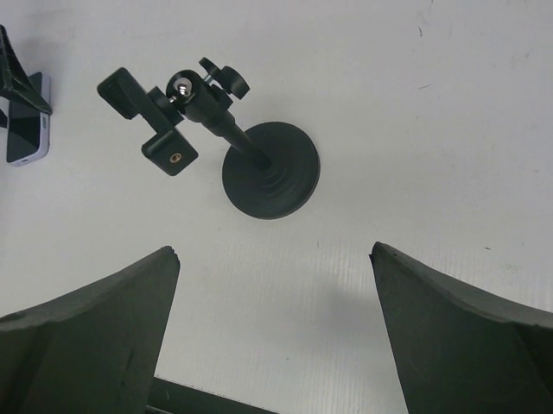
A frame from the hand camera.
which one closer to camera, the phone at x=25, y=137 or the point at x=49, y=385? Tell me briefly.
=> The point at x=49, y=385, it seems.
The point at x=229, y=288 is further than the point at x=74, y=401 by how much? Tell me briefly.
=> by 29.1 cm
Given the point at x=13, y=191 and the point at x=142, y=324, return the one closer to the camera. Tell me briefly.
=> It looks like the point at x=142, y=324 is nearer.
